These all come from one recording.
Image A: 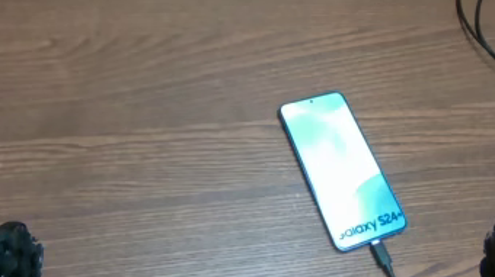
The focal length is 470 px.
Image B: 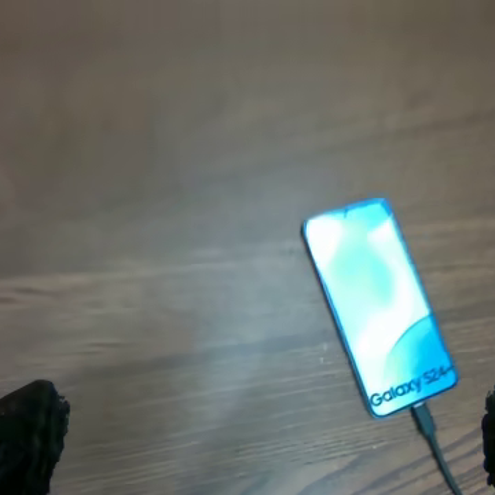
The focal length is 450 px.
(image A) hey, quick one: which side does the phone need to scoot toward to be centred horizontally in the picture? left
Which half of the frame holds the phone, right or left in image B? right
